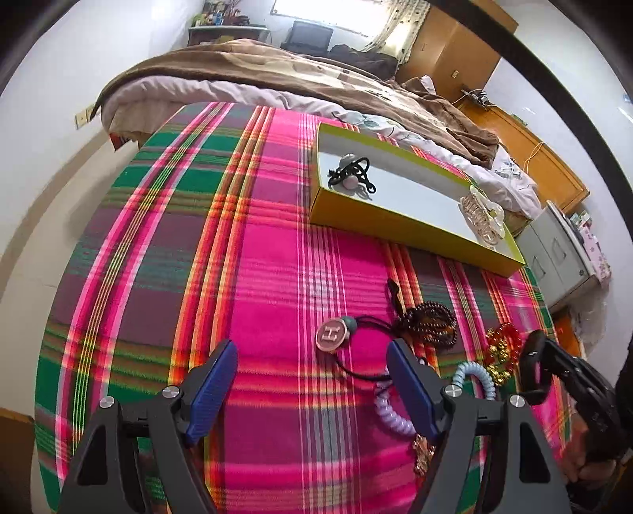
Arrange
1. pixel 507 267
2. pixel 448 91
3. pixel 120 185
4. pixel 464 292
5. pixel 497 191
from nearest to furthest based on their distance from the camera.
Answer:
pixel 120 185, pixel 464 292, pixel 507 267, pixel 497 191, pixel 448 91

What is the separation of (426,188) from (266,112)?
0.259m

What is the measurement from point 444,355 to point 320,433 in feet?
0.358

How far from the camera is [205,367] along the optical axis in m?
0.087

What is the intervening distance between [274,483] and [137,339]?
0.343 feet

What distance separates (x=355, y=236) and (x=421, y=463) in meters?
0.176

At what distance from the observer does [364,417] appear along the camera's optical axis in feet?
0.391

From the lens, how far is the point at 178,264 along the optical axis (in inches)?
5.40

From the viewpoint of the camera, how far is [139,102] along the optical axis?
398mm

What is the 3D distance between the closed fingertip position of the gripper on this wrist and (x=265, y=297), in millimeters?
39

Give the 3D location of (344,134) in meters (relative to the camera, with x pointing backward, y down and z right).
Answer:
(-0.259, -0.173, 0.038)

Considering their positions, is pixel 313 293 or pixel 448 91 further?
pixel 448 91

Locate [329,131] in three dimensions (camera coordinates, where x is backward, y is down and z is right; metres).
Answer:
(-0.254, -0.174, 0.019)

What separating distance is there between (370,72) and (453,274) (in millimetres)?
2426

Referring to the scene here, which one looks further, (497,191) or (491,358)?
(497,191)

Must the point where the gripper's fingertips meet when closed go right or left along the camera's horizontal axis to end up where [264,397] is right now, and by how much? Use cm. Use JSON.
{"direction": "left", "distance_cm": 2.5}

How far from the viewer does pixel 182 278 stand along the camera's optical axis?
0.438ft

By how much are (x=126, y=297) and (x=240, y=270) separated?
7.7cm

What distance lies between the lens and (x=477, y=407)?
0.061m

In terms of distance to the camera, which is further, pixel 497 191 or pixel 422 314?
pixel 497 191

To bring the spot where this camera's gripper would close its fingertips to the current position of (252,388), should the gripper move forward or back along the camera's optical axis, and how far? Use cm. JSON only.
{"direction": "back", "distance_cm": 1.8}

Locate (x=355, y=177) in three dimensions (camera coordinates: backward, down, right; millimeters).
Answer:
(-218, -95, 40)

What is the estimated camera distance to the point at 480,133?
1.017m

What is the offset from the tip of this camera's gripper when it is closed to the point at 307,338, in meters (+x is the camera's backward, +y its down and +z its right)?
(-0.007, 0.001, -0.003)

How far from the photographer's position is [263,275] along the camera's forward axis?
152 mm

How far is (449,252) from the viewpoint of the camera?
211mm

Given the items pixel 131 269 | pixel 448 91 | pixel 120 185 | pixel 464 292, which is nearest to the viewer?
pixel 131 269
